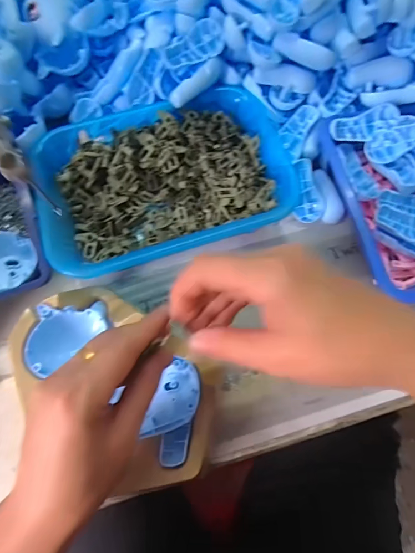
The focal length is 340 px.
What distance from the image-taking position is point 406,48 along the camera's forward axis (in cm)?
35.3

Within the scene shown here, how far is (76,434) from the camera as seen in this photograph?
0.181 m

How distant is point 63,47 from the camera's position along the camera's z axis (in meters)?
0.416

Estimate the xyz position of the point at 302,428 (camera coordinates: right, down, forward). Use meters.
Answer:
(0.087, 0.139, 0.314)

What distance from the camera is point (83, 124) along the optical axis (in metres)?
0.406

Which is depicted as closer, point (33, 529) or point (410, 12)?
point (33, 529)

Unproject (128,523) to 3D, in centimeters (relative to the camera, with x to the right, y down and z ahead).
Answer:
(-9.2, 28.7, 39.6)

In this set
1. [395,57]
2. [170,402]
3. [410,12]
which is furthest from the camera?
[395,57]

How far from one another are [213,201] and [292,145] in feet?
0.367

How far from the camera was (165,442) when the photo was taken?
0.927 ft

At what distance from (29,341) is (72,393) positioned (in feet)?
0.483

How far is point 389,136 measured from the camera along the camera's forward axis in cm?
35.5

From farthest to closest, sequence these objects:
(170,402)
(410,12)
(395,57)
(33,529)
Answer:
(395,57)
(410,12)
(170,402)
(33,529)

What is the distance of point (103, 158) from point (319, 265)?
28.6 centimetres

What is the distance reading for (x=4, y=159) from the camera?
150mm

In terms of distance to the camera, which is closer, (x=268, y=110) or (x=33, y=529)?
(x=33, y=529)

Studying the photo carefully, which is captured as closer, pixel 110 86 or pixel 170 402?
pixel 170 402

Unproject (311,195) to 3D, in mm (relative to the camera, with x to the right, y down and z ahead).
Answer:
(118, -92, 388)

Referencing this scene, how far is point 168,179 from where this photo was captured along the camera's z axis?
15.42 inches

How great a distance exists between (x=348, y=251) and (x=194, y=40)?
28.1 cm

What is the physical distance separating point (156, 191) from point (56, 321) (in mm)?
180

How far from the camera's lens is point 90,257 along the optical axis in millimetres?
351

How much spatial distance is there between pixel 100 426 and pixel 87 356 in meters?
0.042
